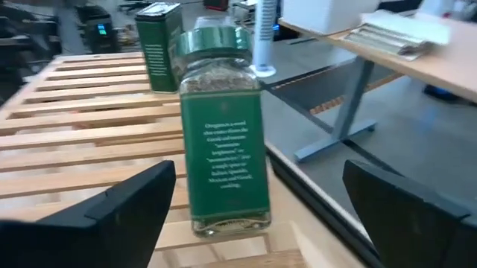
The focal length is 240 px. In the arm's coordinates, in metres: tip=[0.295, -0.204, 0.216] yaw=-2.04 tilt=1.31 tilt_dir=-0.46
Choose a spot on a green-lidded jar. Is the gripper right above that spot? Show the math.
Green-lidded jar: at (223, 134)
Going straight down, the gripper lands at: (257, 205)
Gap right in the picture ~ -0.017 m
Gap up in the picture ~ 0.020 m
Picture right, in the arm's axes = (cos(yaw), sin(yaw)) = (cos(-2.04), sin(-2.04)) = (-0.452, -0.892)
Picture up, in the arm's axes = (-sin(yaw), cos(yaw)) = (0.892, -0.452)
Move = gap right * picture right + gap up * picture up = -0.017 * (-0.452, -0.892) + 0.020 * (0.892, -0.452) = (0.026, 0.006) m
New position = tip + move = (0.295, -0.204) + (0.026, 0.006) = (0.321, -0.198) m
Length of the move = sqrt(0.026**2 + 0.006**2) = 0.027 m
Lined up (within 0.02 m)? 0.027 >= 0.02, so no
